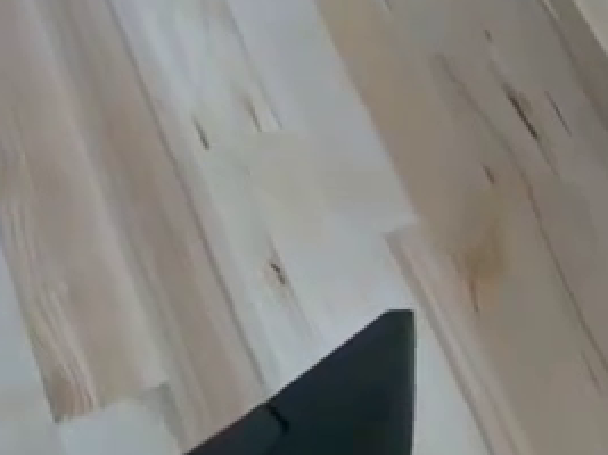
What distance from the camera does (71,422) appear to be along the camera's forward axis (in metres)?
0.316

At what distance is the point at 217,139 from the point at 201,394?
0.400 feet

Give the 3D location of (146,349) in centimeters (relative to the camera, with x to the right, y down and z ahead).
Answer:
(-6.2, 5.1, 32.9)

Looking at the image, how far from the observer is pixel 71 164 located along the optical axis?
36.4 cm

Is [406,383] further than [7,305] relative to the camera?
No

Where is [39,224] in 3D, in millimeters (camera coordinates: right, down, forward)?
(-110, -1, 351)

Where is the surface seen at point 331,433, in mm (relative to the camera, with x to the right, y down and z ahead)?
(3, 19, 70)

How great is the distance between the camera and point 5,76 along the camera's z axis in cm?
38.1

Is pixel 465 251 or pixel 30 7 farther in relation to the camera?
pixel 30 7

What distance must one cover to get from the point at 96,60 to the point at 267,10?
3.49 inches

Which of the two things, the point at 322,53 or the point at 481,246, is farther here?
the point at 322,53

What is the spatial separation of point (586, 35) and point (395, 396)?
0.606 ft

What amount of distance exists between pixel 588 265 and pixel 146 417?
8.40 inches

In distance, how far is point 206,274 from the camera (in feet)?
1.128

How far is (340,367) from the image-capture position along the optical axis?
0.285 feet

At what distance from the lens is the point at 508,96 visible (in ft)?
1.290

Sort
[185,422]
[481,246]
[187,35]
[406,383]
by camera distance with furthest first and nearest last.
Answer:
1. [187,35]
2. [481,246]
3. [185,422]
4. [406,383]

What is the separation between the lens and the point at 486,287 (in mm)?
346

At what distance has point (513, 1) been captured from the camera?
1.383ft

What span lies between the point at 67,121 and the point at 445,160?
0.178m

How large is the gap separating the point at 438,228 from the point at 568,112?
0.107 metres

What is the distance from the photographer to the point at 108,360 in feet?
1.072

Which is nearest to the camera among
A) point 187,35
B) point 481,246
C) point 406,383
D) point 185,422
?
point 406,383
